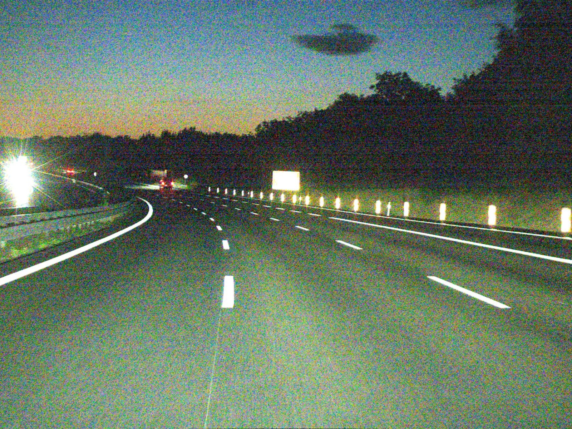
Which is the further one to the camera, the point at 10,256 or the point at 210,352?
the point at 10,256

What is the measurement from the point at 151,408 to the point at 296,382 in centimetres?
178

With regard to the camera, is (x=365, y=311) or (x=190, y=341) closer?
(x=190, y=341)

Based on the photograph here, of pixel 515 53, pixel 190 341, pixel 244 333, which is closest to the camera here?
pixel 190 341

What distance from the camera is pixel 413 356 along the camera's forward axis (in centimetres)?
1182

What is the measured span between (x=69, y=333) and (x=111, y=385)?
12.3 ft

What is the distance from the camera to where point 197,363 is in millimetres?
11108

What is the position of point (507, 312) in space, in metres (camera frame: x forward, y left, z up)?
(16.11, -2.91, -1.29)

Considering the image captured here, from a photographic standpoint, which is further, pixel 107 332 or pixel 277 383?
pixel 107 332

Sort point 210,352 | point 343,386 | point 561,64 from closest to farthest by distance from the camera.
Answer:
point 343,386, point 210,352, point 561,64

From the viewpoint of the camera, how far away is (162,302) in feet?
56.3

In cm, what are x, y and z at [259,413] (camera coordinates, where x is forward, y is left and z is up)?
(873, 19, -141)

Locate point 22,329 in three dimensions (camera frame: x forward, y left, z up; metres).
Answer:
(13.84, 2.98, -1.30)

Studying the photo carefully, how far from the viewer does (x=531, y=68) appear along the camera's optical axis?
199 ft

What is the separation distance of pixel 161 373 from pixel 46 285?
1038cm

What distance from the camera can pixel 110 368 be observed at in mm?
10745

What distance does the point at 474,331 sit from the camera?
46.3ft

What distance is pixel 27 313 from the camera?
1567cm

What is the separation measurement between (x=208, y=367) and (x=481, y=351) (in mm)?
2929

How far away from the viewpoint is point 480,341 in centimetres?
1314

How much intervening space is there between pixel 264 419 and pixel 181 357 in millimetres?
3251

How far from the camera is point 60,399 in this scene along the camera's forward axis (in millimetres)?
9057

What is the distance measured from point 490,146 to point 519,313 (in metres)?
58.5
